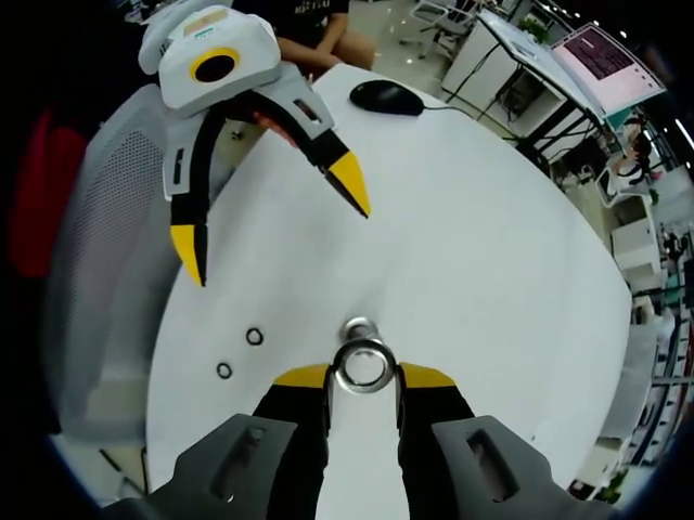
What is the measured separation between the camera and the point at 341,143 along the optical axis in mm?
143

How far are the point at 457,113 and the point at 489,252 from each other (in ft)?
0.829

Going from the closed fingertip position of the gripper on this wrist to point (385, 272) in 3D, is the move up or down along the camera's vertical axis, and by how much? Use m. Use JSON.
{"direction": "up", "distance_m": 0.054}

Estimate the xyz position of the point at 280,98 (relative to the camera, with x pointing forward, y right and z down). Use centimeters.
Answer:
(12.1, -5.1, -11.4)

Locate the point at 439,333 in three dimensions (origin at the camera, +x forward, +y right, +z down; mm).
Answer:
(233, 92, 75)

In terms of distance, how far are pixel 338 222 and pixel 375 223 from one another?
0.040m

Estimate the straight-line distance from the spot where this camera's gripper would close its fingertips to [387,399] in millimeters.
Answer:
122

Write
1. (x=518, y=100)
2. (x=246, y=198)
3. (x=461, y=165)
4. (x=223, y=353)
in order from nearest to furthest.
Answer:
(x=223, y=353) → (x=246, y=198) → (x=461, y=165) → (x=518, y=100)

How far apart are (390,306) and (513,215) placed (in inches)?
9.38

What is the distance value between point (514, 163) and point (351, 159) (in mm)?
344

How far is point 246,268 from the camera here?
0.715 ft

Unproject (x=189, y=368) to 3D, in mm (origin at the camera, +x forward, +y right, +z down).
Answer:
(187, -185, 115)

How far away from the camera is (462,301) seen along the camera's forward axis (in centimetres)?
24.4

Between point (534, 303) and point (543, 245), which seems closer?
point (534, 303)

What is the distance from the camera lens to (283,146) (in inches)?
9.83

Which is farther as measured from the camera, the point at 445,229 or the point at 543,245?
the point at 543,245

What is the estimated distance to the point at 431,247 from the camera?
0.250m

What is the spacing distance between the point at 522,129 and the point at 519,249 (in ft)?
6.533

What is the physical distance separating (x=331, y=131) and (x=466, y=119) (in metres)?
0.315

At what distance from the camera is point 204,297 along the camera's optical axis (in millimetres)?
206

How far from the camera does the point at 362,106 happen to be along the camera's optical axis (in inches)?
10.61

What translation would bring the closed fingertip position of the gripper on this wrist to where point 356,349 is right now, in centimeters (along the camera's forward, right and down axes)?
(0.3, -0.4, -1.3)

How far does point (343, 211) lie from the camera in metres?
0.243

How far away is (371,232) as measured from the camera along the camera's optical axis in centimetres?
24.3

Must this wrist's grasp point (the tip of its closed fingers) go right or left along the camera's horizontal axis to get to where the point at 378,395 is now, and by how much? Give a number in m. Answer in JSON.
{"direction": "right", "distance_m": 0.021}

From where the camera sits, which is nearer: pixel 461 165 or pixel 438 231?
pixel 438 231

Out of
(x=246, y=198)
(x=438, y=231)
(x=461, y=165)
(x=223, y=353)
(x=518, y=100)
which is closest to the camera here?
(x=223, y=353)
